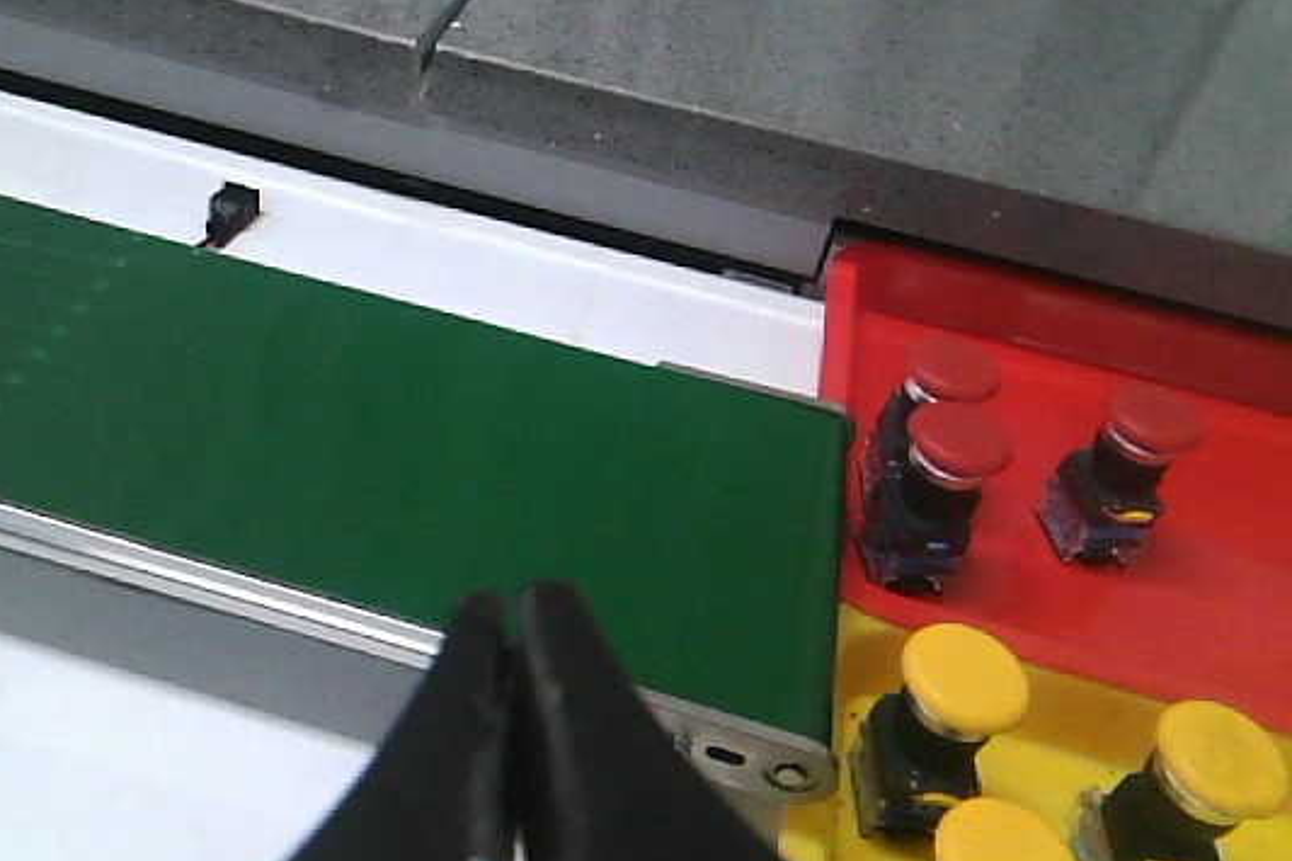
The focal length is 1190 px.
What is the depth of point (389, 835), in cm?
7.3
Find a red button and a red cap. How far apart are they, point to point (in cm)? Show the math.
Red button: pixel (961, 437), depth ≈ 44.4 cm
Red cap: pixel (949, 369), depth ≈ 47.5 cm
Difference across the image ≈ 2.6 cm
Depth difference = 47.5 - 44.4 = 3.1 cm
Straight-line distance = √(difference across the image² + depth difference²) = √(2.6² + 3.1²) = 4.0 cm
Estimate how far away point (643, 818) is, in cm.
7.4
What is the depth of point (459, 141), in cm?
63.9
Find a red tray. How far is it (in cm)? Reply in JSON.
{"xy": [1191, 624], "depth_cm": 48.6}
